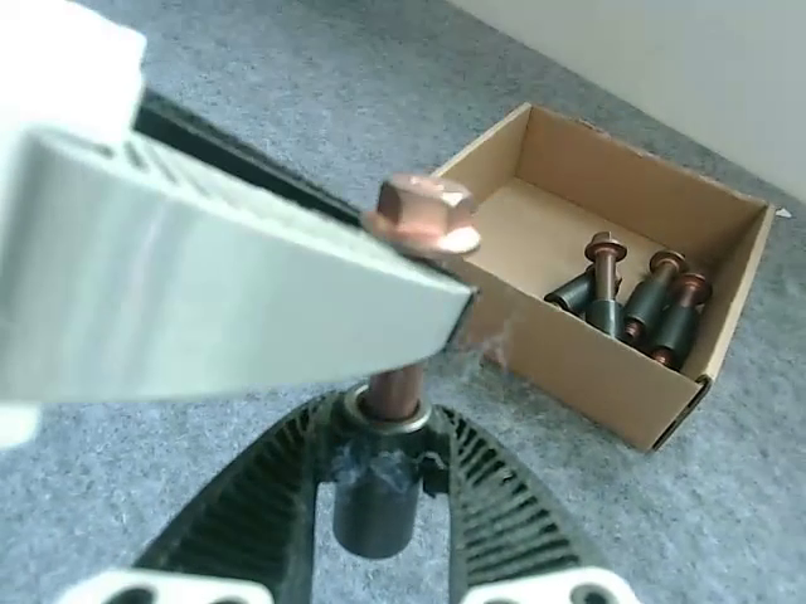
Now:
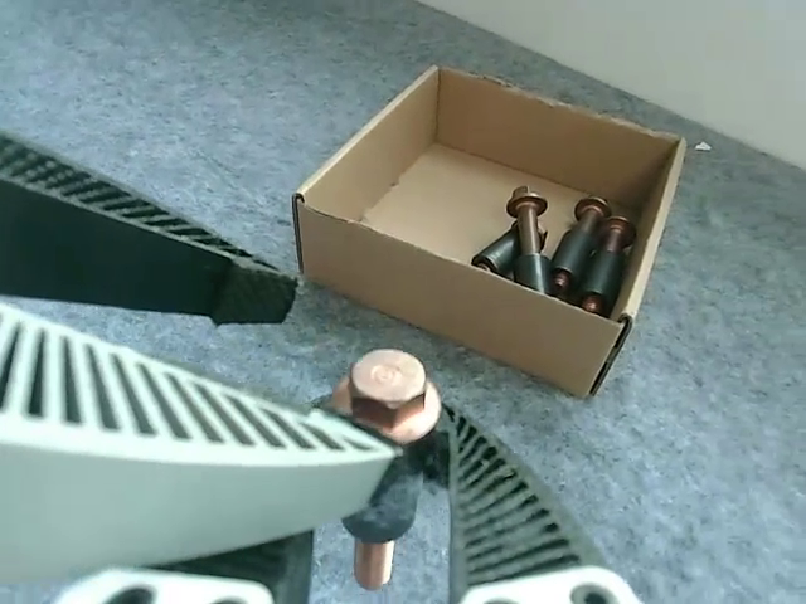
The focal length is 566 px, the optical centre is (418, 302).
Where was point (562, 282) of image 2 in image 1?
[633, 332]
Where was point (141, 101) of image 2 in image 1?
[239, 102]
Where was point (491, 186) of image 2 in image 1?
[568, 227]
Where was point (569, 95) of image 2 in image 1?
[652, 145]
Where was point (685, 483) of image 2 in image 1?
[743, 555]
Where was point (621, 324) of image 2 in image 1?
[699, 384]
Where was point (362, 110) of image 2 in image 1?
[446, 135]
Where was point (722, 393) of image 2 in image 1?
[786, 467]
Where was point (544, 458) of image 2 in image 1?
[601, 507]
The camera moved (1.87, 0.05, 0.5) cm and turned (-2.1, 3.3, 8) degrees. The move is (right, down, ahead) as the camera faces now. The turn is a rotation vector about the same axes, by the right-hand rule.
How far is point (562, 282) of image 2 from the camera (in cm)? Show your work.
Match in image 1: (633, 332)
Lens distortion: small
Without the rotation = (633, 332) rotated by (2.1, -3.3, -8) degrees = (597, 284)
Disparity in x = 597 - 562 = 35 px
Pixels from centre = 597 - 418 = 179 px
Depth = (focal length · move right - pixels from centre · move ahead) / disparity = (566 · 1.87 - 179 · 0.5) / 35 = (1058.42 - 89.5) / 35 = 968.92 / 35 = 27.7 cm
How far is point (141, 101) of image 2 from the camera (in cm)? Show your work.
Match in image 1: (239, 102)
Lens distortion: small
Without the rotation = (239, 102) rotated by (2.1, -3.3, -8) degrees = (171, 104)
Disparity in x = 171 - 141 = 30 px
Pixels from centre = 171 - 418 = -247 px
Depth = (focal length · move right - pixels from centre · move ahead) / disparity = (566 · 1.87 - (-247) · 0.5) / 30 = (1058.42 - (-123.5)) / 30 = 1181.92 / 30 = 39.4 cm
